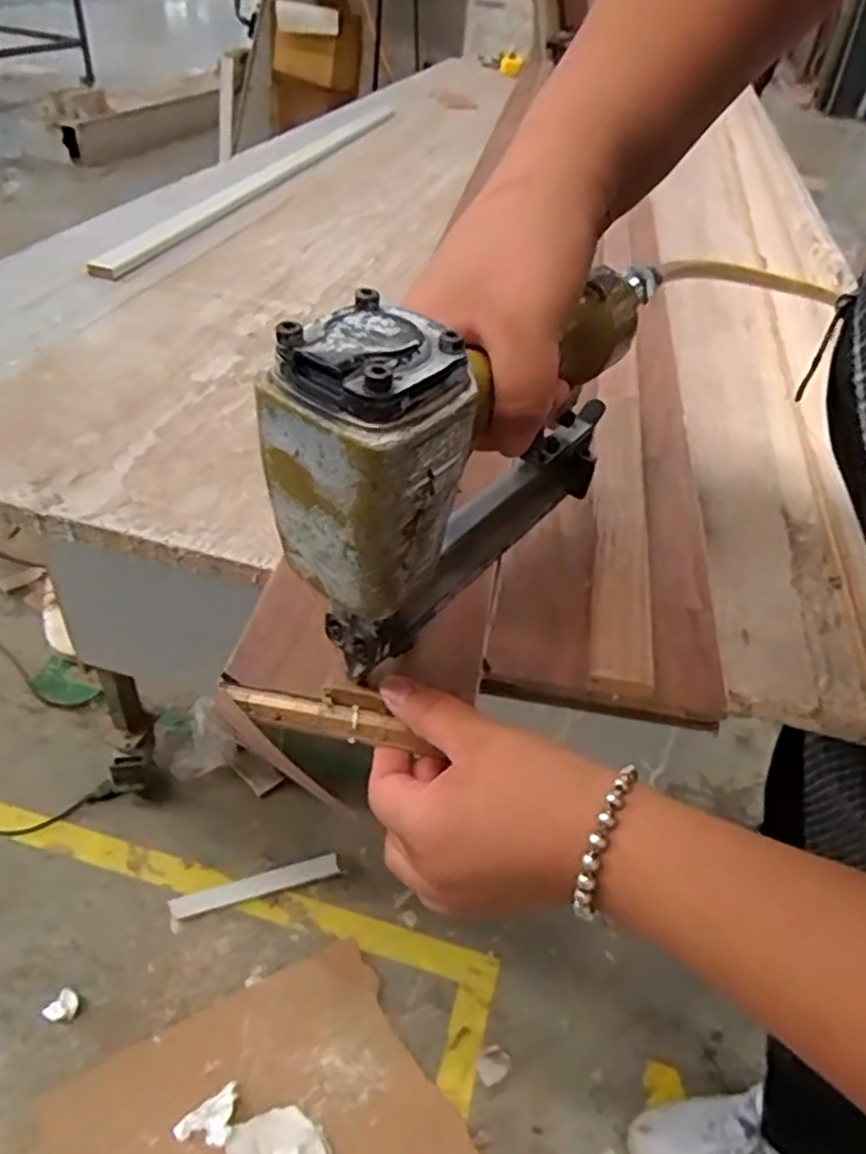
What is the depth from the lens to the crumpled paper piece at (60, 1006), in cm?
97.6
